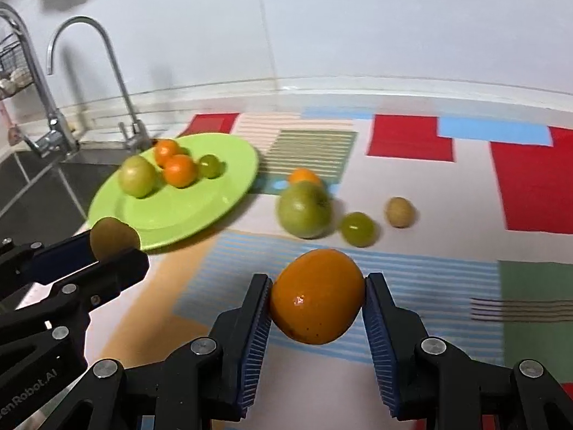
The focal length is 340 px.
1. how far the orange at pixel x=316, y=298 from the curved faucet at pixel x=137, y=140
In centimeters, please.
About 49.4 cm apart.
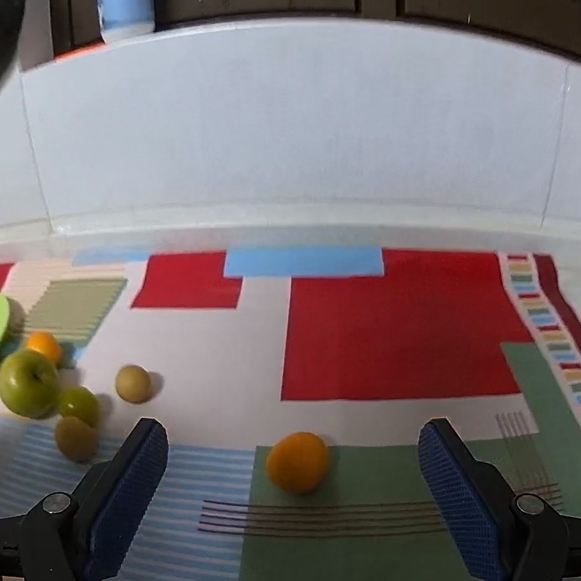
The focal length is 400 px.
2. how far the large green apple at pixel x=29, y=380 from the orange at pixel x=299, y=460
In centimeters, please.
About 18.9 cm apart.
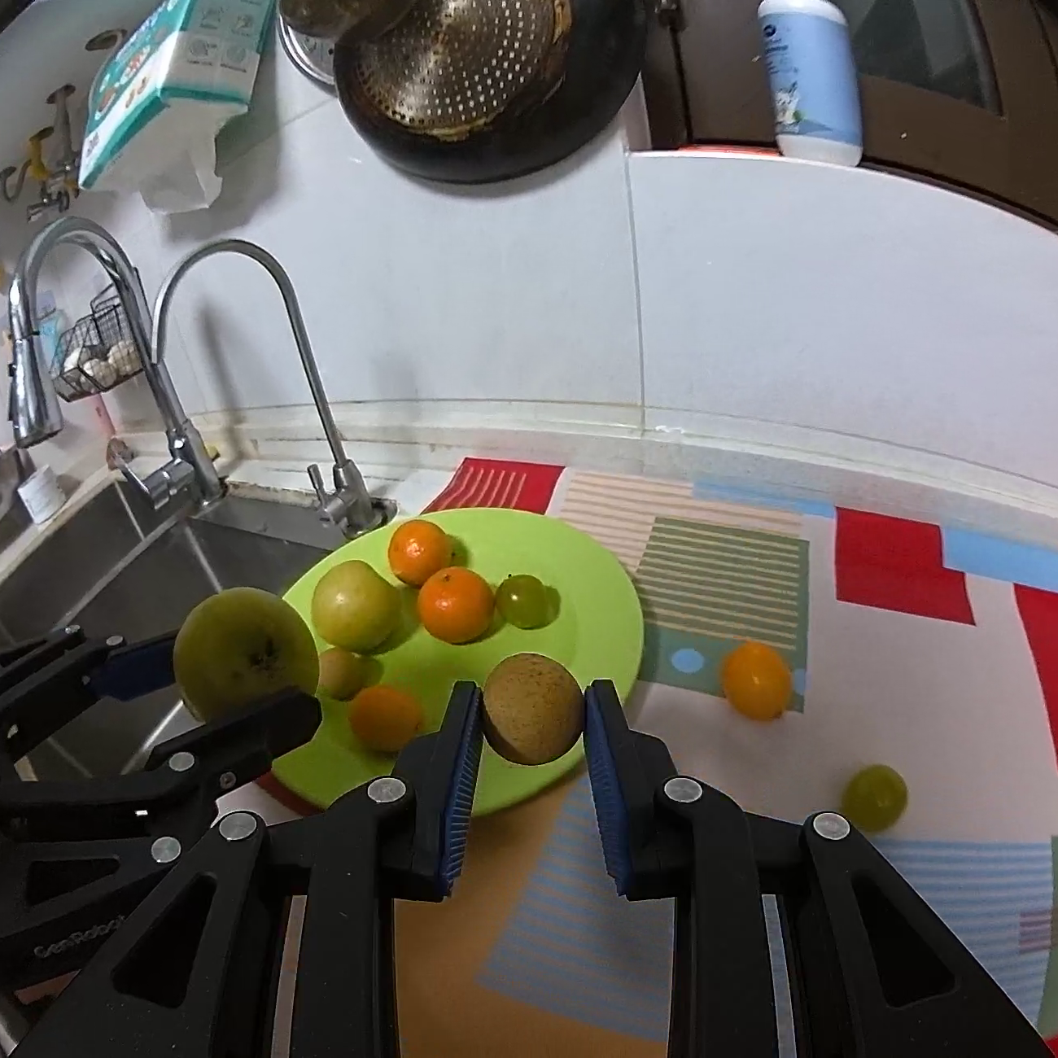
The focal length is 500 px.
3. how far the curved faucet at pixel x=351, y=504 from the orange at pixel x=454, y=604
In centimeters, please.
About 18.5 cm apart.
